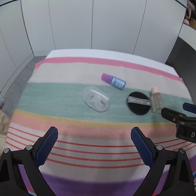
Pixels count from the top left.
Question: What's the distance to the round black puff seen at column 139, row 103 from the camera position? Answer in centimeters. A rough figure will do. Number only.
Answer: 17

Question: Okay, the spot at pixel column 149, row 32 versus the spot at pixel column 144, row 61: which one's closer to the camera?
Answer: spot at pixel column 144, row 61

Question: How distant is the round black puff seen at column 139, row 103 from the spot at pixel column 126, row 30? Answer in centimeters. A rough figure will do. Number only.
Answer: 88

